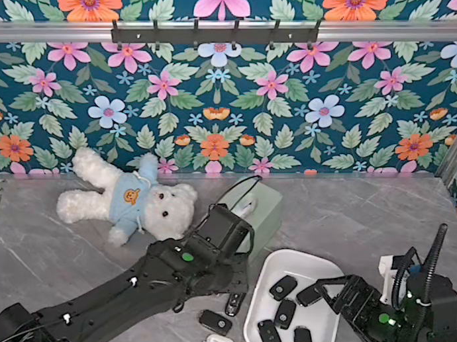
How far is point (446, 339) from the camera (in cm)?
64.0
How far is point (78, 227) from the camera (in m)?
1.121
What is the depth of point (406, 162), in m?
1.240
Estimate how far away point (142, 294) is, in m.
0.563
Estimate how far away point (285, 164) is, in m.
1.237
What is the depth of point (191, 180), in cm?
123.5
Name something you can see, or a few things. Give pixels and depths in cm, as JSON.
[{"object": "black key near box", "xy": [271, 333], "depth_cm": 94.1}]
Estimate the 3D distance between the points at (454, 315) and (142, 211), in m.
0.640
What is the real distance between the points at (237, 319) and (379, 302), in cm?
31.1
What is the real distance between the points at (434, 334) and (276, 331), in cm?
35.3
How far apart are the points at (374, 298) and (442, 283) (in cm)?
11.2
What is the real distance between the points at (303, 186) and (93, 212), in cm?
51.9
